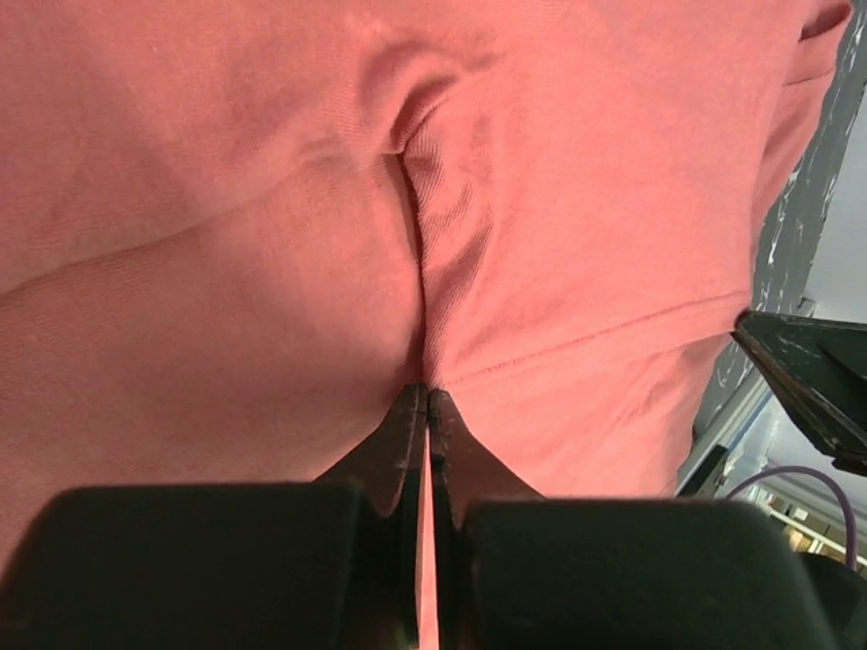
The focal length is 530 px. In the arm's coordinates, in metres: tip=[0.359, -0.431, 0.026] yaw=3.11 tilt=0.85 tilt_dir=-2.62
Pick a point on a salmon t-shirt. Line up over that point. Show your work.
Salmon t-shirt: at (281, 210)
Spot straight below the gripper: (417, 391)
Gap right in the picture ≈ -0.036 m
Gap up in the picture ≈ 0.058 m
Picture right, in the arm's axes = (cos(yaw), sin(yaw)) = (cos(3.11), sin(3.11)) = (-1.000, 0.032)
Picture up, in the arm's axes = (-sin(yaw), cos(yaw)) = (-0.032, -1.000)
Move = gap right × picture right + gap up × picture up = -0.036 × (-1.000, 0.032) + 0.058 × (-0.032, -1.000) = (0.034, -0.059) m
Target = tip + move = (0.359, -0.431) + (0.034, -0.059) = (0.393, -0.490) m
Length of the move = √(0.034² + (-0.059)²) = 0.068 m
Lined up to begin with (within 0.02 m)? 0.068 ≥ 0.02, so no
